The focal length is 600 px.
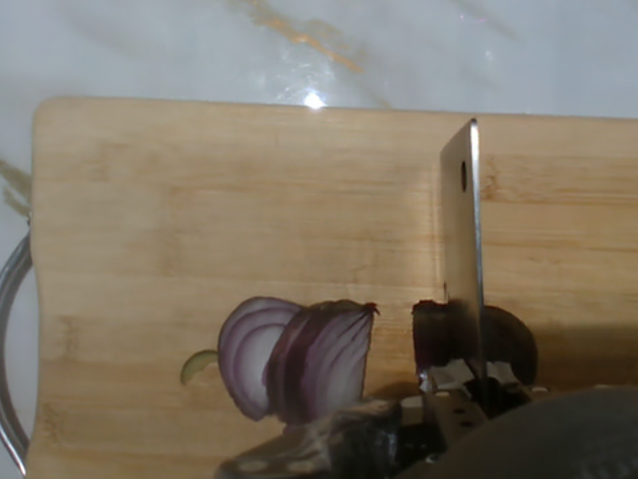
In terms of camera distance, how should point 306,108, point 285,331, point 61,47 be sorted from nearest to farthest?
point 285,331 → point 306,108 → point 61,47

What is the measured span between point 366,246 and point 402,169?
0.038 m

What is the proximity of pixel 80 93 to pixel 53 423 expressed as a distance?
153mm

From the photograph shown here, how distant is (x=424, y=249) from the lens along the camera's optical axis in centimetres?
26.6

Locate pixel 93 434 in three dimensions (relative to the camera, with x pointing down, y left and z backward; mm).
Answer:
(88, 101, -281)

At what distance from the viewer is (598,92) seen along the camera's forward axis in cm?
27.5

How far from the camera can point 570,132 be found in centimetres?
25.8

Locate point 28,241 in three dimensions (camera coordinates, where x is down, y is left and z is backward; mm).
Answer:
(1, 136, -296)

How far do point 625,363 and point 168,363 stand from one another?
0.204 m

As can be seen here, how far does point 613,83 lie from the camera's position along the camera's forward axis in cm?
27.4

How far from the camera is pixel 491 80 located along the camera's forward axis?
28.0cm

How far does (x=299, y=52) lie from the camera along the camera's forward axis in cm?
28.8

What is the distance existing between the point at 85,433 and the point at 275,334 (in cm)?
10.1

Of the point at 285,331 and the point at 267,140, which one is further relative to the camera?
the point at 267,140

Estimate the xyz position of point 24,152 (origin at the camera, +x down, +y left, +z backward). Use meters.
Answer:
(-0.041, 0.139, -0.300)

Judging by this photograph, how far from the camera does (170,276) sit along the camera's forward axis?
27.6 cm

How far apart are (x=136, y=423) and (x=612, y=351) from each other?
0.707ft

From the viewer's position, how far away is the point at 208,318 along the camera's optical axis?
275 mm

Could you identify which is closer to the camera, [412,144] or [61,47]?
[412,144]

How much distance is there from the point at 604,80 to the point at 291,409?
20.6 cm

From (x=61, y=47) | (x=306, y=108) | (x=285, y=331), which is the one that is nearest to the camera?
(x=285, y=331)

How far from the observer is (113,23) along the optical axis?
29.5cm

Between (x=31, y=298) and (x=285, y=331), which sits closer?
(x=285, y=331)
